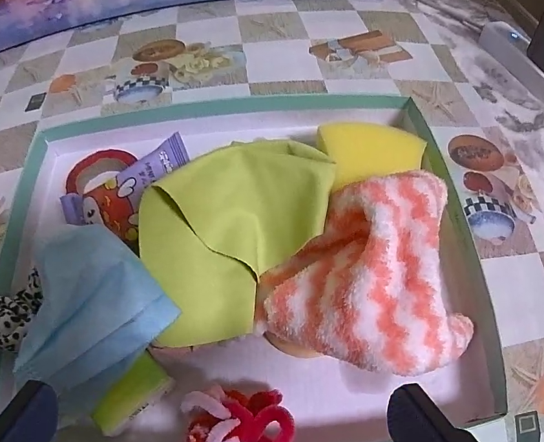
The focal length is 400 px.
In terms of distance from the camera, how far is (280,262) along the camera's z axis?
0.666 feet

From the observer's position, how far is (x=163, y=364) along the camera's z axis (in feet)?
0.668

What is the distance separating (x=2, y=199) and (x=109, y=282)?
20.1 cm

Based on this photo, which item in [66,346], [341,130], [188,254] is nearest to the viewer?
[66,346]

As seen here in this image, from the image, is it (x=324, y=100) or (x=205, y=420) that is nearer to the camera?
(x=205, y=420)

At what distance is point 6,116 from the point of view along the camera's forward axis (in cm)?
32.8

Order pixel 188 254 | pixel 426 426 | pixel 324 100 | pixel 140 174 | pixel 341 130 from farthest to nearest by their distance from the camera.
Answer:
pixel 324 100, pixel 341 130, pixel 140 174, pixel 188 254, pixel 426 426

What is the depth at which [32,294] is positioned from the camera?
0.195 metres

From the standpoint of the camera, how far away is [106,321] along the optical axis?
0.146m

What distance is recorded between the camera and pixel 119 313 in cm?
14.8

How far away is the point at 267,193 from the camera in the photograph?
0.204 metres

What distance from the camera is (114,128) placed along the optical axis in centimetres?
28.0

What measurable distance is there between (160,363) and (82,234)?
0.089 meters

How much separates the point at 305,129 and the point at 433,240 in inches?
6.36

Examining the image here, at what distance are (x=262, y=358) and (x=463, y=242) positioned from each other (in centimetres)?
14.0

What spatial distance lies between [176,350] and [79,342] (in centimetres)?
7.4

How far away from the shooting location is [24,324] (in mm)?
173

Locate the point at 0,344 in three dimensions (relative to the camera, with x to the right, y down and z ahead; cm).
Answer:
(-14.3, 6.3, 16.8)

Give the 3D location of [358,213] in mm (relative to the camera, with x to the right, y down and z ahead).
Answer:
(40, -4, 182)

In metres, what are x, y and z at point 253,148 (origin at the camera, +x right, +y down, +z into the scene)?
(-0.009, -0.037, 0.202)

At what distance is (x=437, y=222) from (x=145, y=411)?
6.97 inches

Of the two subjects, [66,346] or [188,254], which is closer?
[66,346]

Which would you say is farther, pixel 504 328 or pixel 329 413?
pixel 504 328
